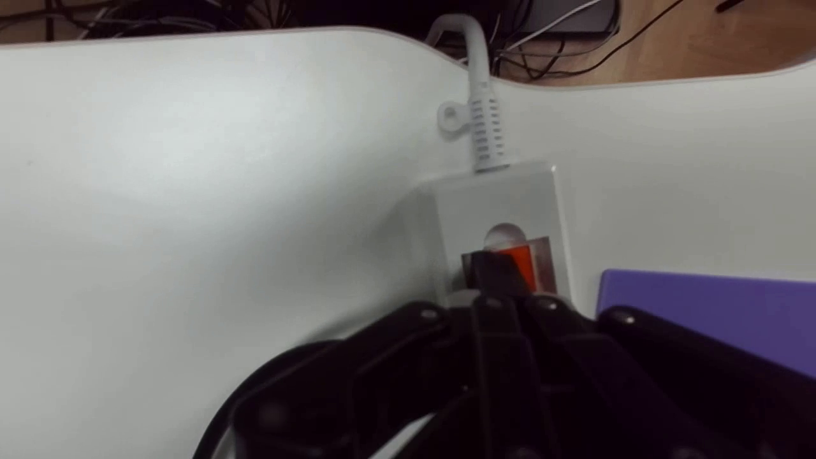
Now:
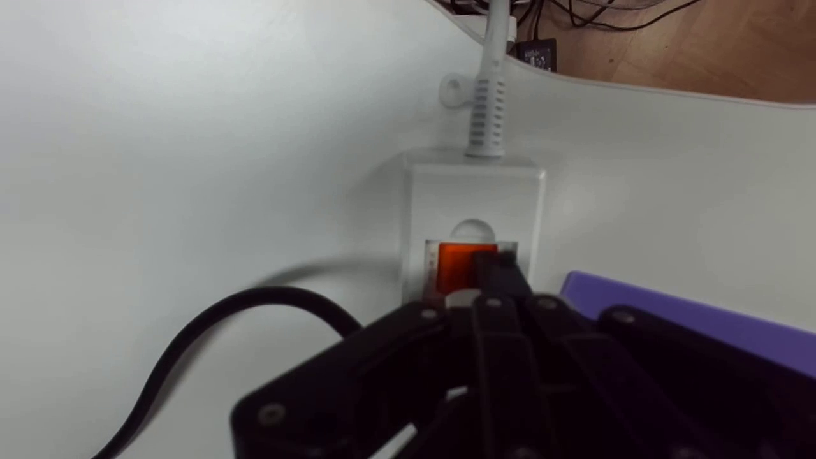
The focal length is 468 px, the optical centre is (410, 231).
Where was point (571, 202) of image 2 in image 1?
[585, 200]
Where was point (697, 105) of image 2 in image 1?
[677, 87]
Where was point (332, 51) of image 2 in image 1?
[332, 105]
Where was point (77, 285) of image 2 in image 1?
[114, 385]
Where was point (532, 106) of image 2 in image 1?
[526, 117]
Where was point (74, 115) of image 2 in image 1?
[99, 212]
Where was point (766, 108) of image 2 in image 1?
[740, 77]
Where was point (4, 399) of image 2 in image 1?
out of view
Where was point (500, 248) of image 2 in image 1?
[531, 248]
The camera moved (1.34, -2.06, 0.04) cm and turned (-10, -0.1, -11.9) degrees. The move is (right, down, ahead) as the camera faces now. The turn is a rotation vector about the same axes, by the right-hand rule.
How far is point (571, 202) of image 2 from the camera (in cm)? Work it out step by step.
In image 1: (585, 200)
Lens distortion: small
Corrected for the turn = (585, 200) rotated by (10, 0.1, 11.9) degrees = (601, 155)
Parallax in y = 155 - 202 = -47 px
Pixels from centre = 155 - 231 = -76 px
Depth = (focal length * move down - pixels from centre * move ahead) / parallax = (468 * (-2.06) - (-76) * 0.04) / (-47) = (-964.08 - (-3.04)) / (-47) = -961.04 / (-47) = 20.4 cm
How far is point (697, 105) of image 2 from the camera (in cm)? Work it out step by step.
In image 1: (677, 87)
Lens distortion: small
Corrected for the turn = (677, 87) rotated by (10, 0.1, 11.9) degrees = (729, 56)
Parallax in y = 56 - 105 = -49 px
Pixels from centre = 56 - 231 = -175 px
Depth = (focal length * move down - pixels from centre * move ahead) / parallax = (468 * (-2.06) - (-175) * 0.04) / (-49) = (-964.08 - (-7)) / (-49) = -957.08 / (-49) = 19.5 cm
